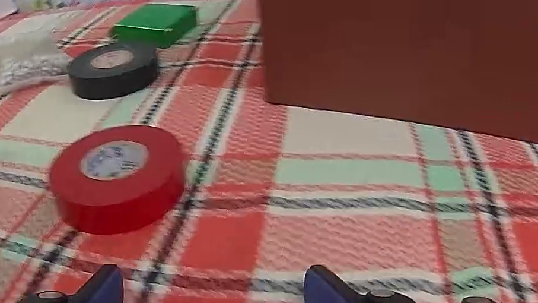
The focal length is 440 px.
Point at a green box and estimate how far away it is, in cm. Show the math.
Location: (155, 24)
Edges: (114, 26), (196, 26)
Span in pixels = 196 - 114 = 82 px
True span: about 8.0 cm
Depth = focal length * true span / span in pixels = 440 * 8.0 / 82 = 42.9 cm
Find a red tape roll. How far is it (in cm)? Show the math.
Location: (117, 187)
Edges: (54, 197), (186, 162)
Span in pixels = sqrt((186 - 54)^2 + (197 - 162)^2) = 137 px
True span: about 6.7 cm
Depth = focal length * true span / span in pixels = 440 * 6.7 / 137 = 21.5 cm
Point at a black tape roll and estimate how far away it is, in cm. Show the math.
Location: (112, 71)
Edges: (70, 84), (158, 56)
Span in pixels = sqrt((158 - 70)^2 + (84 - 56)^2) = 92 px
True span: about 7.2 cm
Depth = focal length * true span / span in pixels = 440 * 7.2 / 92 = 34.4 cm
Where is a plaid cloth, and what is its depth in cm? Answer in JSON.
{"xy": [326, 227], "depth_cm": 18.9}
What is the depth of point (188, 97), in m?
0.308
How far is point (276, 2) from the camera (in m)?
0.239
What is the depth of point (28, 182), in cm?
24.2
